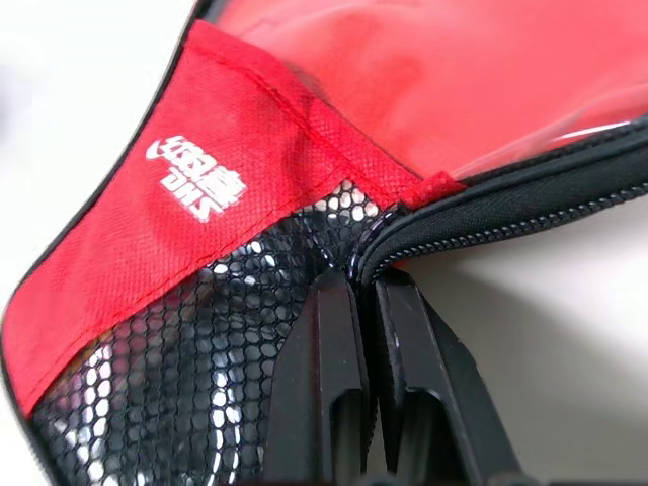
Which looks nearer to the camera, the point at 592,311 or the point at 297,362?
the point at 297,362

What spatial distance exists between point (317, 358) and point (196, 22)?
11.6 cm

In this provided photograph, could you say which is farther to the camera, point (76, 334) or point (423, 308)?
point (76, 334)

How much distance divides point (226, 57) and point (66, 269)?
7.7cm

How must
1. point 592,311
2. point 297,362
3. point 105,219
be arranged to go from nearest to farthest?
1. point 297,362
2. point 592,311
3. point 105,219

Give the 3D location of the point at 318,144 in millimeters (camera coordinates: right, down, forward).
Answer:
(0, -26, 104)

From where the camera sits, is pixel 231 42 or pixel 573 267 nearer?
pixel 573 267

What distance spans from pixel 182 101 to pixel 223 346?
7.4 cm

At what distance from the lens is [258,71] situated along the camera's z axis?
4.43 inches

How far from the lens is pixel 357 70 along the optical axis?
0.112 metres

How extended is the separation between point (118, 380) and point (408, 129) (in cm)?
9.5

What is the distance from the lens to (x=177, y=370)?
0.309 ft

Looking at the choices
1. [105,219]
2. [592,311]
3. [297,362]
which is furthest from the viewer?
[105,219]

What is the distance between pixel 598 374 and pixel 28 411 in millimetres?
135

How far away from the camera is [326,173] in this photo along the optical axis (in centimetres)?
10.1

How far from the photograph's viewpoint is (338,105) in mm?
109

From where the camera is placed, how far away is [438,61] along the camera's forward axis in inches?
4.15

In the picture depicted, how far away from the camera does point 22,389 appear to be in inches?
4.07

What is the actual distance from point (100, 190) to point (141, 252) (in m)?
0.073

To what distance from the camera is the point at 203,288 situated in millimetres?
99

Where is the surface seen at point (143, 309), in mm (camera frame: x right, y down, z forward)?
(-44, 17, 101)

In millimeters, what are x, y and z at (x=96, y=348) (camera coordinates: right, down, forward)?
(-57, 27, 102)

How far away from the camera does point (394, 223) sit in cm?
8.3
